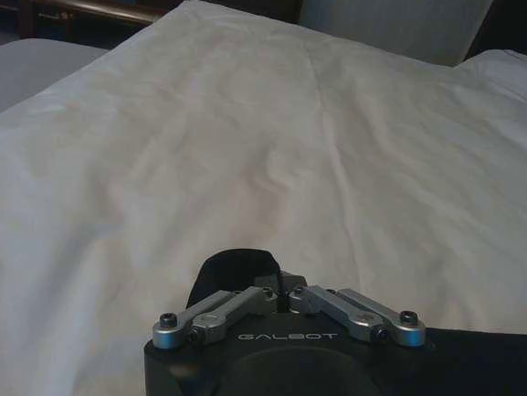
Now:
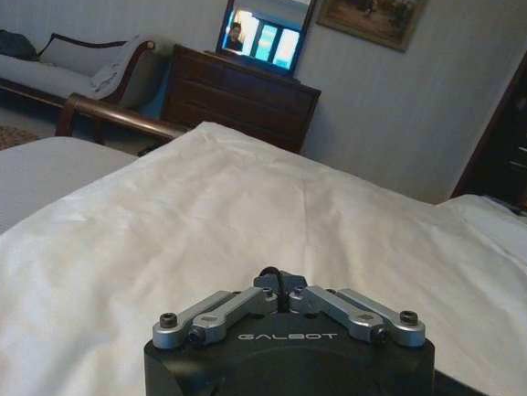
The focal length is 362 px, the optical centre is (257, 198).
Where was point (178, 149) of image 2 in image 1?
[161, 30]
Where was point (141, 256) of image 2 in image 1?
[137, 138]
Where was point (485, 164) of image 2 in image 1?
[503, 19]
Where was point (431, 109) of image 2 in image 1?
out of view
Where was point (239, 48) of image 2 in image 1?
out of view
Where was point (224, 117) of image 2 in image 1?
[207, 1]
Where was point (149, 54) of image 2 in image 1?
out of view
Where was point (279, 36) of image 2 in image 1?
out of view
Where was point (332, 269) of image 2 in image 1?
[355, 133]
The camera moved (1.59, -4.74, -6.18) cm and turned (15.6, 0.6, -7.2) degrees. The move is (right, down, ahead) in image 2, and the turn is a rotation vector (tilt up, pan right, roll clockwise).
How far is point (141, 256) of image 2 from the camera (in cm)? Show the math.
Same point in image 1: (137, 138)
Lens distortion: small
Corrected for the turn = (137, 138) rotated by (-15.6, -0.6, 7.2) degrees = (137, 222)
Shift in y = 222 - 256 = -34 px
Pixels from centre = 222 - 198 = 24 px
Depth = (focal length × move down - pixels from centre × move ahead) / shift = (362 × (-4.74) - 24 × (-6.18)) / (-34) = (-1715.88 - (-148.32)) / (-34) = -1567.56 / (-34) = 46.1 cm
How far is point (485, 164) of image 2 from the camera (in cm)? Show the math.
Same point in image 1: (503, 19)
Lens distortion: small
Corrected for the turn = (503, 19) rotated by (-15.6, -0.6, 7.2) degrees = (492, 158)
Shift in x = 492 - 485 = 7 px, too small to triangulate
Estimated depth ≈ 316.0 cm
